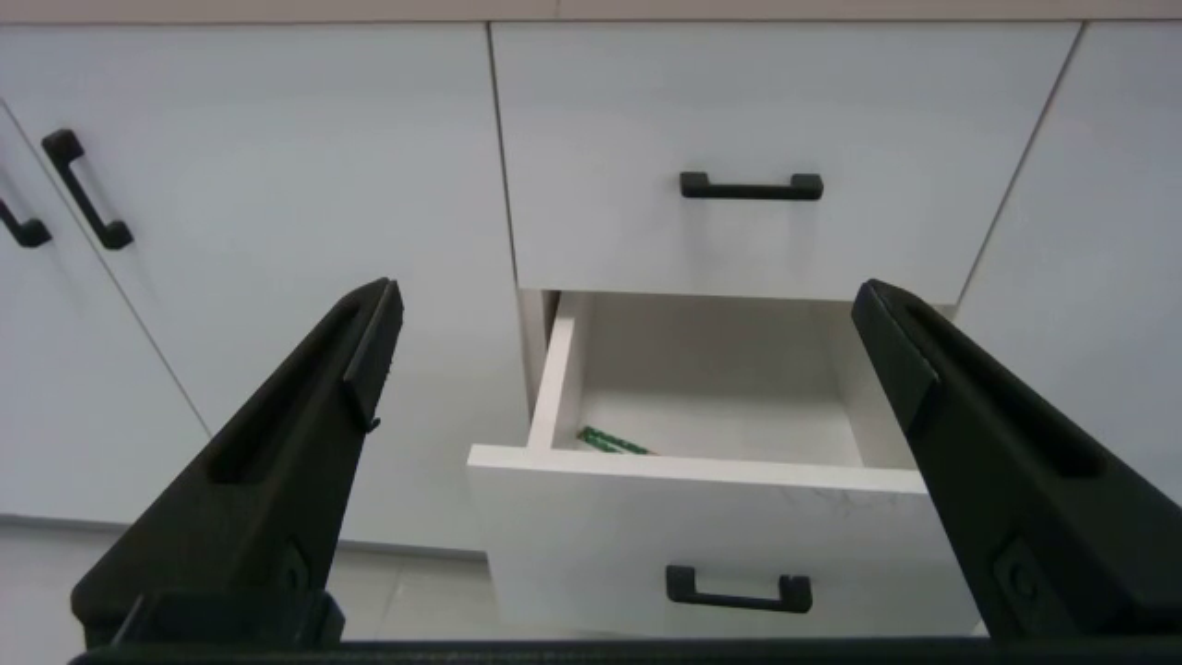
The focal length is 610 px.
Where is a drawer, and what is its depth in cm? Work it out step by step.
Pixel: (892, 108)
Edge pixels: (506, 163), (1016, 163)
Apparent span = 1016 - 506 = 510 px
Physical span ≈ 37.3 cm
Depth = focal length * physical span / apparent span = 610 * 37.3 / 510 = 44.6 cm
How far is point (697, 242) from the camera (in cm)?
49.8
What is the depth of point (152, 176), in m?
0.502
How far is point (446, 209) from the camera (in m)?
0.497
